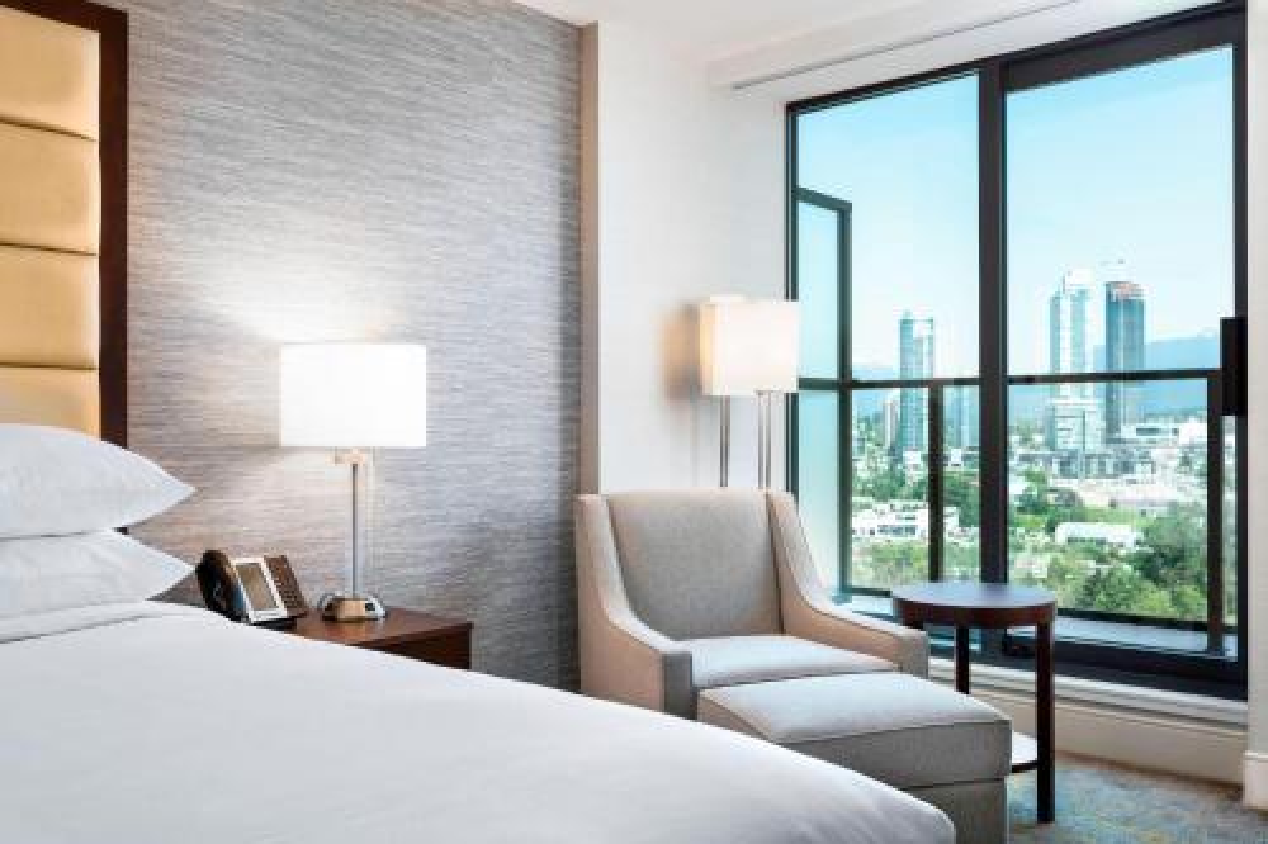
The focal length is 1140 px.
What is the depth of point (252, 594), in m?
2.619
